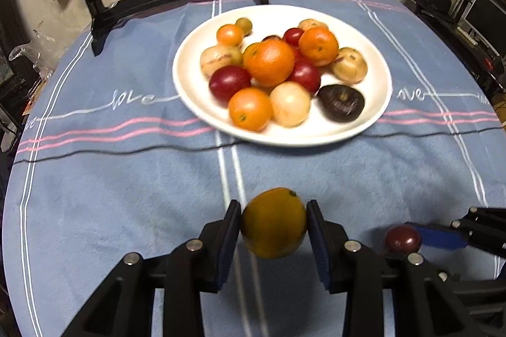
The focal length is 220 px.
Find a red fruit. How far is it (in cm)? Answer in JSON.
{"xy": [229, 80], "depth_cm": 18.4}
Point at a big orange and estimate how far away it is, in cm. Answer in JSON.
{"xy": [269, 59], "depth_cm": 17.6}
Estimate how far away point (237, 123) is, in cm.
17.0
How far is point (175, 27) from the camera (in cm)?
29.0
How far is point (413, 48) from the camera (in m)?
0.305
